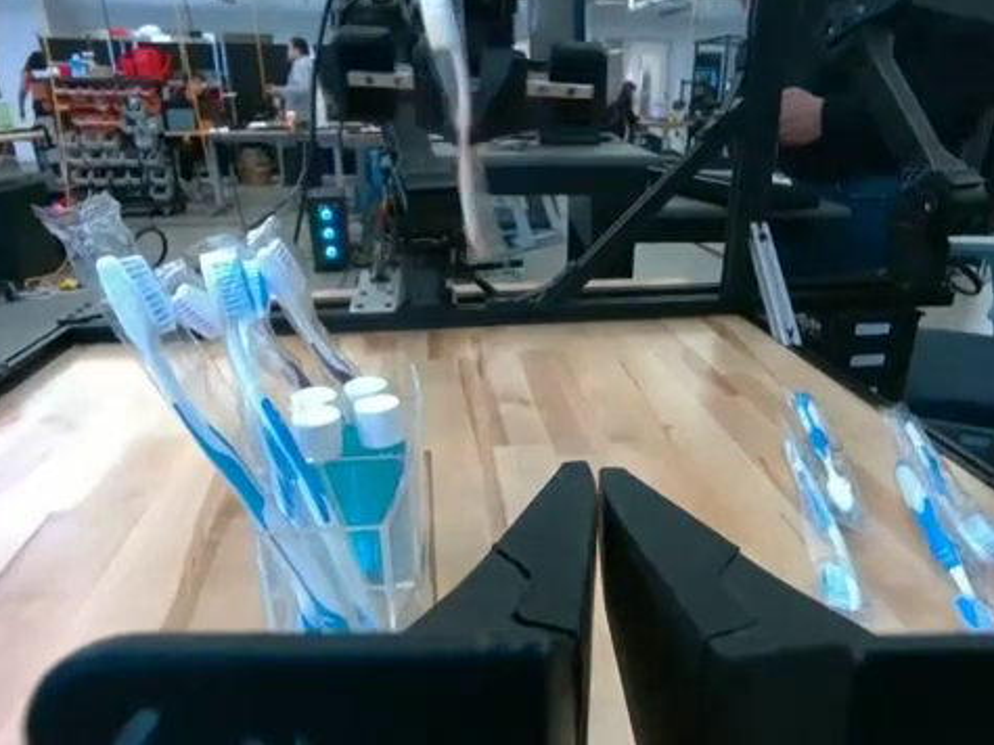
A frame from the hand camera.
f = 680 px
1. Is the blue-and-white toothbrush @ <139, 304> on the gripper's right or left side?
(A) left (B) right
A
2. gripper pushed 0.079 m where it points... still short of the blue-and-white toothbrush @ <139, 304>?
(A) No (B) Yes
B
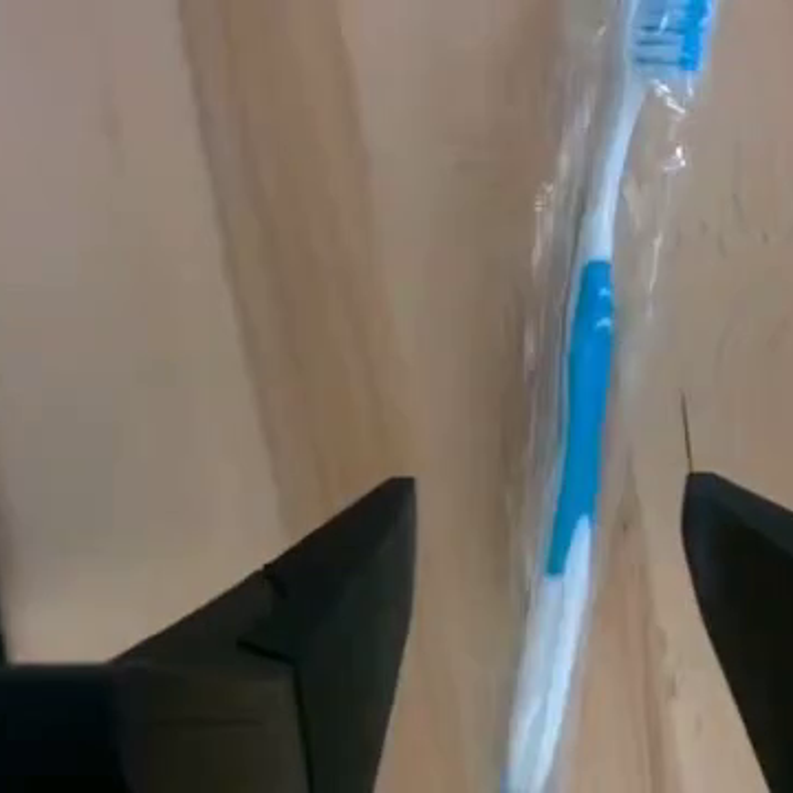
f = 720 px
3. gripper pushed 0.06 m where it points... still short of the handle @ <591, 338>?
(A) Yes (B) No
B
